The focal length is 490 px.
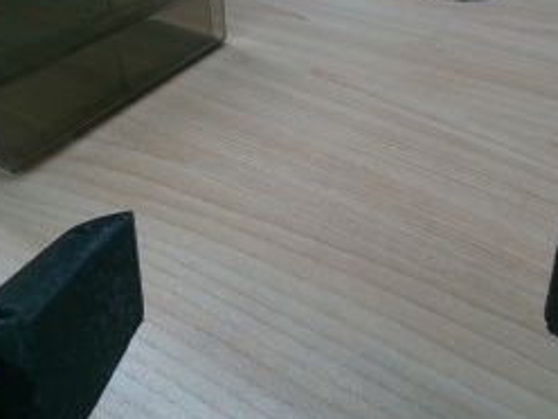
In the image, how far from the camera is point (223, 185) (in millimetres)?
184

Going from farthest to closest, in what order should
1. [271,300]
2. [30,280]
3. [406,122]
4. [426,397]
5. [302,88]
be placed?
[302,88]
[406,122]
[271,300]
[426,397]
[30,280]

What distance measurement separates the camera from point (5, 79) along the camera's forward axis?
168mm

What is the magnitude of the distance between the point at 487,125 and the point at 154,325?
6.31 inches

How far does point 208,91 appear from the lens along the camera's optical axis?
9.17 inches

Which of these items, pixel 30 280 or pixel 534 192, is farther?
pixel 534 192

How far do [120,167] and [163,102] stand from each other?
47 mm

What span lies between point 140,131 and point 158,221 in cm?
5.6

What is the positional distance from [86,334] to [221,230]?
9.3 centimetres

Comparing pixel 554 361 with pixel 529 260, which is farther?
pixel 529 260

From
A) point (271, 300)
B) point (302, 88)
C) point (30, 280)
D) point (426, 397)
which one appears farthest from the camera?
point (302, 88)

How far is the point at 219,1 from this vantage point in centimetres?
24.7

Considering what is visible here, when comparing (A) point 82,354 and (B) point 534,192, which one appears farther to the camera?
(B) point 534,192

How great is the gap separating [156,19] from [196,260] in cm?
11.8

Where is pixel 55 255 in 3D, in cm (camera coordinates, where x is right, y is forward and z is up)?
(-3.5, 7.8, -0.7)

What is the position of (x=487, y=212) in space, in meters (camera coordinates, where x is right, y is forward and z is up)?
(0.075, 0.172, -0.001)

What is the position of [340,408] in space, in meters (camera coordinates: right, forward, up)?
(0.016, 0.123, -0.050)

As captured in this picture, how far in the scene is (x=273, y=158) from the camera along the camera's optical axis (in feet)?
0.640

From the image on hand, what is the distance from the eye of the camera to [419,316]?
0.465 feet

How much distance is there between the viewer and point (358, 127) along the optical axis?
0.687ft

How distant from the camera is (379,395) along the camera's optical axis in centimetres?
12.5

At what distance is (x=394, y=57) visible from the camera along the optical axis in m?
0.255

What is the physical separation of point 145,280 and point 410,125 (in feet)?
0.421
